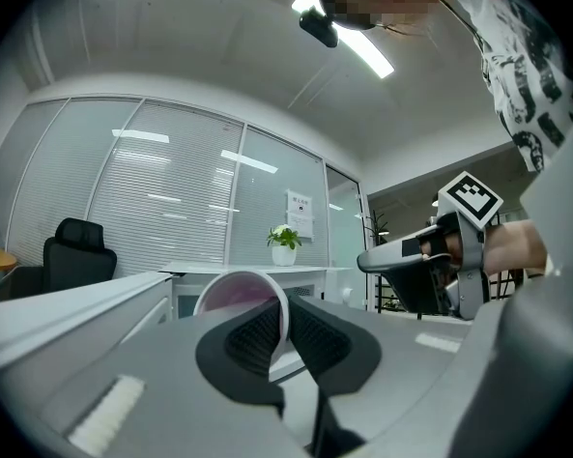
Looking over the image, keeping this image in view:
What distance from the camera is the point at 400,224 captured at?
2.497 metres

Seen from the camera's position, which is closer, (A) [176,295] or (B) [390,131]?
(A) [176,295]

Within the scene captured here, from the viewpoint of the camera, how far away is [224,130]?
3.828 feet

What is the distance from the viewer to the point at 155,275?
132 millimetres

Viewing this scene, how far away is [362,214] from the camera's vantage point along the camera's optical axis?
90.42 inches

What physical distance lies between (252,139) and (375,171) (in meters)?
2.177

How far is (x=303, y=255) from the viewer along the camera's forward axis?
1425mm

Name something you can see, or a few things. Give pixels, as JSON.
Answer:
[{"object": "cup", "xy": [231, 293]}]

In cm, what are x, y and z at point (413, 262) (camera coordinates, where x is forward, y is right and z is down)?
(12.0, 13.0, 3.5)

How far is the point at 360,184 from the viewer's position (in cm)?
241.2

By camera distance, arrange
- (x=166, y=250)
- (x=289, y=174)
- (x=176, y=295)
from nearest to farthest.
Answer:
(x=176, y=295) < (x=166, y=250) < (x=289, y=174)

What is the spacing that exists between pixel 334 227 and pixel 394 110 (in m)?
2.374

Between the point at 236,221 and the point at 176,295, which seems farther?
the point at 236,221

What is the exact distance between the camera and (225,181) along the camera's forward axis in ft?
3.643

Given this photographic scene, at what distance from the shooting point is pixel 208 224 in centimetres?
98.5

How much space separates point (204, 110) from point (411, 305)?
5.946 feet

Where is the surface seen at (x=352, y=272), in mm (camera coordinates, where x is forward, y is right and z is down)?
(392, 191, 128)

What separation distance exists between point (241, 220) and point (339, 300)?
0.971 meters
